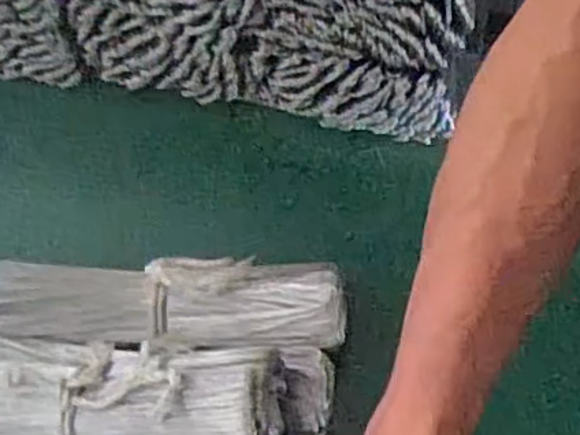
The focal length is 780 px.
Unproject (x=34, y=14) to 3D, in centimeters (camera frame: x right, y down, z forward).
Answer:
(-22.1, -17.6, 68.4)

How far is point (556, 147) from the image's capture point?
325 mm

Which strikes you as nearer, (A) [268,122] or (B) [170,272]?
(B) [170,272]

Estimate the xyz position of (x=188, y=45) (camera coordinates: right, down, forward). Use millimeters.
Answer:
(-85, -143, 654)

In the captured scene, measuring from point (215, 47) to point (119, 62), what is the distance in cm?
9.8

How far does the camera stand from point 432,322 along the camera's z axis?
1.065ft

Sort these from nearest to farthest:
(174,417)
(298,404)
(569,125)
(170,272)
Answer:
(569,125), (174,417), (298,404), (170,272)

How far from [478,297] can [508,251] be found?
24mm

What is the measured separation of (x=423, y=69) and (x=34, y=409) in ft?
1.250

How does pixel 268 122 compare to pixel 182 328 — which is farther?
pixel 268 122

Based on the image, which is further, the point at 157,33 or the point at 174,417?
the point at 157,33

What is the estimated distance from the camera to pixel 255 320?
1.786 ft

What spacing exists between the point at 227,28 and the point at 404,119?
16.4cm

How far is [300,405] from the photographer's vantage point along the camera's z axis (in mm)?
495

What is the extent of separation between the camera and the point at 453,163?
0.353 meters

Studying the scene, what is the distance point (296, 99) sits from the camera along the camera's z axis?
66.7cm

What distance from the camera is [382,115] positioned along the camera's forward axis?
2.124ft

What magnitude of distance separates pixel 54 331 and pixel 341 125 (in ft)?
0.948

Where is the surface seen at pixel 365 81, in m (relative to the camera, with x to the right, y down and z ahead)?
(0.062, -0.110, 0.628)

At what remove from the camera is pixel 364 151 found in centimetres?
68.4

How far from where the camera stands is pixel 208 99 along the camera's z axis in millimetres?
698

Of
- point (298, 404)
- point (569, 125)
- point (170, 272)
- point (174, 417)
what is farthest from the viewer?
point (170, 272)

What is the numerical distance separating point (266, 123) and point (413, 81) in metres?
0.144
